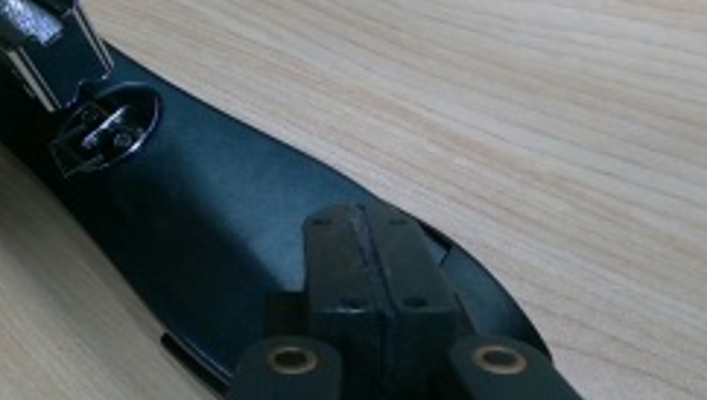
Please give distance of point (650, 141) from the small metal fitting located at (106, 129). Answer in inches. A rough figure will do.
5
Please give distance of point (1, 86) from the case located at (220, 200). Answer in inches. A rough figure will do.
3
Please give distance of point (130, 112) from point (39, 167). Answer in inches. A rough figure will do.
1
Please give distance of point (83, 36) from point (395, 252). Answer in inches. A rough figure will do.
4
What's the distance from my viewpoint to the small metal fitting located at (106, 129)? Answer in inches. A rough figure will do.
6
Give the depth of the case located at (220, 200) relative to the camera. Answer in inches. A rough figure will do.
5
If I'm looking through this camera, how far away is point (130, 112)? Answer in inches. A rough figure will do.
6
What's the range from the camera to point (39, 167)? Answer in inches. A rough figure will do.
6
